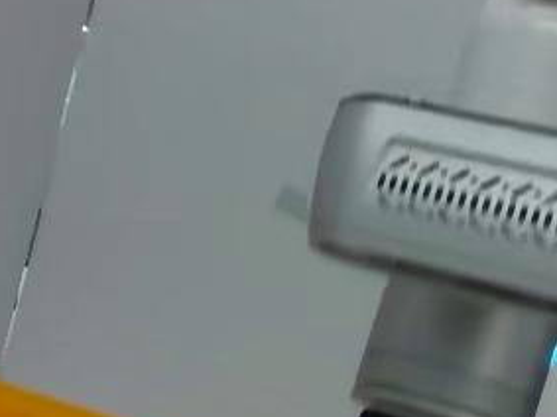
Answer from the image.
Query: Tell me the distance from the viewpoint to pixel (x=154, y=233).
[a] 605 millimeters
[b] 939 millimeters
Result: b
Query: In this picture, how far from the camera is pixel (x=12, y=290)?
[a] 633 millimeters
[b] 2068 millimeters
[c] 1394 millimeters
[d] 939 millimeters
Result: d
Query: What is the direct line distance between pixel (x=154, y=233) and pixel (x=473, y=14)?
[a] 67 millimeters
[b] 32 millimeters
[c] 139 millimeters
[d] 288 millimeters
Result: d
Query: Is the separation between pixel (x=144, y=246) and the camera under 600 millimeters?
[a] No
[b] Yes
Result: a
